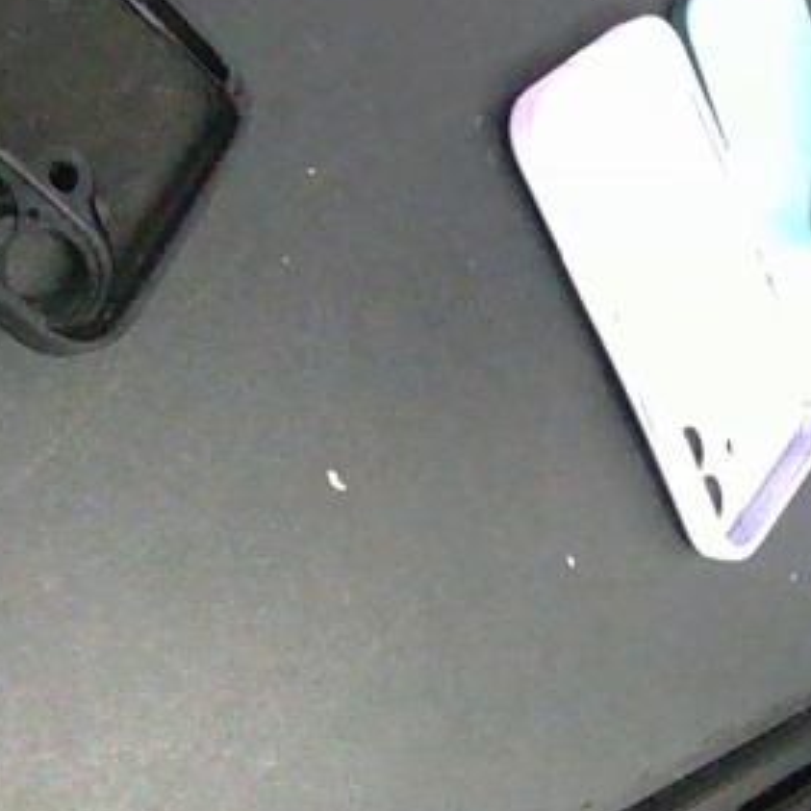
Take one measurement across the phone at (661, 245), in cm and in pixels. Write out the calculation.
True span ~ 15.5 cm
Edge pixels: (579, 52), (778, 517)
Span in the image = sqrt((778 - 579)**2 + (517 - 52)**2) = 506 px
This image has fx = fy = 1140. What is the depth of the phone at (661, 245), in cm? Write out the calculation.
Depth = focal length * true span / span in the image = 1140 * 15.5 / 506 = 34.9 cm
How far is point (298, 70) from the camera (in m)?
0.258
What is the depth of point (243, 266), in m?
0.244
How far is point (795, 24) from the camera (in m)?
0.387
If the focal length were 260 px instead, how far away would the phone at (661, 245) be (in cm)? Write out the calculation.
Depth = focal length * true span / span in the image = 260 * 15.5 / 506 = 8.0 cm
